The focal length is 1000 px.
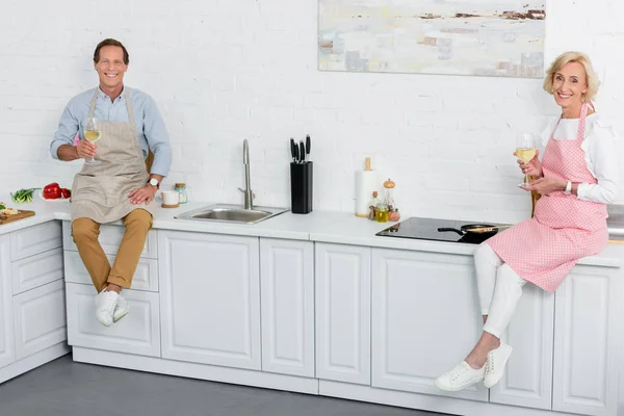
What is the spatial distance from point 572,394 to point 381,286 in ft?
2.99

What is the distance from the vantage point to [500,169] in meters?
4.62

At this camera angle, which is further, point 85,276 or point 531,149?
point 85,276

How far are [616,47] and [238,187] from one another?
6.54 feet

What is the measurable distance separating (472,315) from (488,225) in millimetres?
503

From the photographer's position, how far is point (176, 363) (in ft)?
15.9

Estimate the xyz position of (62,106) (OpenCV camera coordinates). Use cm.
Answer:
(-137, -56, 550)

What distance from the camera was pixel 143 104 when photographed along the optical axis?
4.98 metres

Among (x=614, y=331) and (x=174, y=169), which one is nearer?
(x=614, y=331)

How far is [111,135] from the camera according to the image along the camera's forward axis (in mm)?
4906

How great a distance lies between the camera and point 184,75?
17.0 ft

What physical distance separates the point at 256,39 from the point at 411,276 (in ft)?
4.95

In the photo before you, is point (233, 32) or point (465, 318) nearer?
point (465, 318)

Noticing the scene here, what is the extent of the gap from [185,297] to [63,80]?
5.02 ft

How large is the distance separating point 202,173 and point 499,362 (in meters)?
1.96

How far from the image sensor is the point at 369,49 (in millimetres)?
4750

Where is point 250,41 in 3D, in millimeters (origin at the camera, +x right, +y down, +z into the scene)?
(-310, -836, 5008)

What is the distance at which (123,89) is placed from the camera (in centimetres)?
500

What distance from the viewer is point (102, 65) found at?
16.0 ft

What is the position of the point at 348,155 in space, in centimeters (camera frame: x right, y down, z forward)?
(18, -26, 490)

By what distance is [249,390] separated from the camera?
4.67 metres
